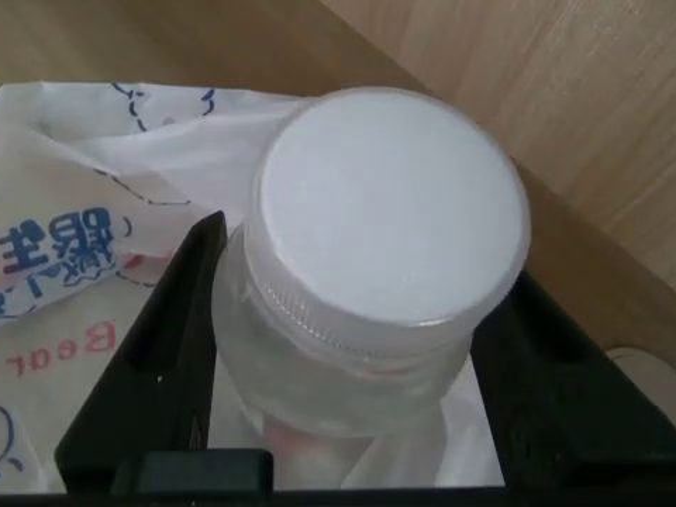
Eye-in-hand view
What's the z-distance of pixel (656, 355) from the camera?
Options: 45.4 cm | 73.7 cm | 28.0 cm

28.0 cm

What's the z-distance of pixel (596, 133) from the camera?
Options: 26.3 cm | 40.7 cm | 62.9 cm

26.3 cm

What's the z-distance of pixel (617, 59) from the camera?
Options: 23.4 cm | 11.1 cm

23.4 cm

